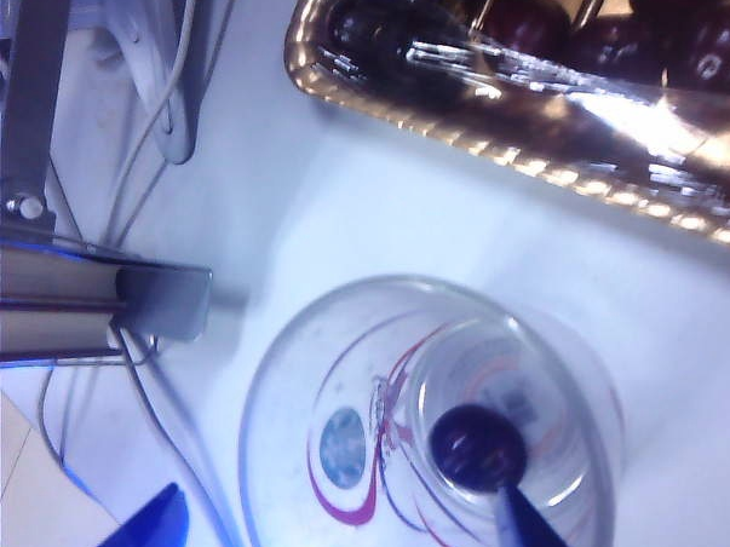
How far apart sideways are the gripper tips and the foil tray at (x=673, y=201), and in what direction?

83 millimetres to the right

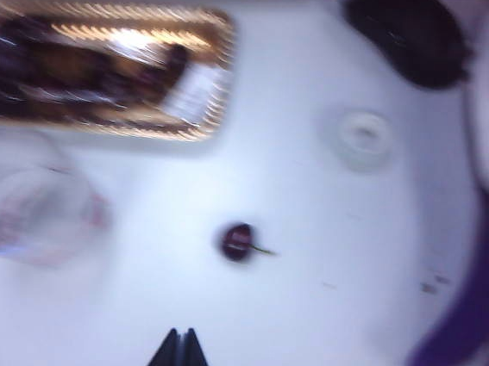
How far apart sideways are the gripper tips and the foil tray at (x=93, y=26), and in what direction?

115 millimetres to the left

